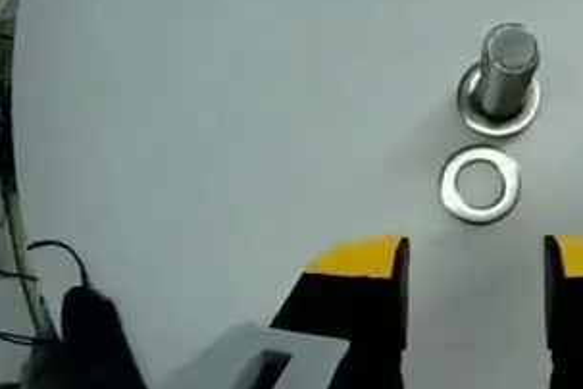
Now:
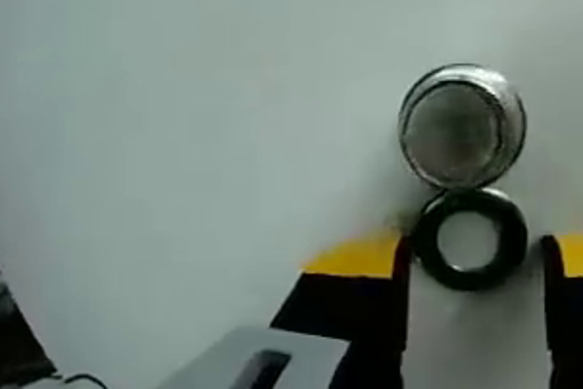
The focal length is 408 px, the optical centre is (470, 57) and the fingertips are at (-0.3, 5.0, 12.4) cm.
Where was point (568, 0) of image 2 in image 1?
[581, 50]
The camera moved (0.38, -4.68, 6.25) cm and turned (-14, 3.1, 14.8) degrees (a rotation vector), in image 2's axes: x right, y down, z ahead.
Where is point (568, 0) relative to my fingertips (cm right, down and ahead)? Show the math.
In image 1: (581, 50)
Lens distortion: small
With the camera's turn undone = (581, 50) rotated by (14, -3.1, -14.8) degrees = (543, -77)
Shift in y = -77 - 0 = -77 px
Pixels from centre = -77 - 57 = -134 px
Depth = (focal length × move down - pixels from centre × move ahead) / shift = (408 × (-4.68) - (-134) × 6.25) / (-77) = (-1909.44 - (-837.5)) / (-77) = -1071.94 / (-77) = 13.9 cm
Right of the camera = (x - centre x) × depth / focal length = (568 - 470) × 13.9 / 408 = 3.3 cm
Down from the camera = (y - centre y) × depth / focal length = (0 - 57) × 13.9 / 408 = -1.9 cm
From the fingertips = (right, down, depth) - fingertips = (3.3, -1.9, 13.9) - (-0.3, 5.0, 12.4) = (3.6, -6.9, 1.5) cm
Is that point where the fingertips would close? no
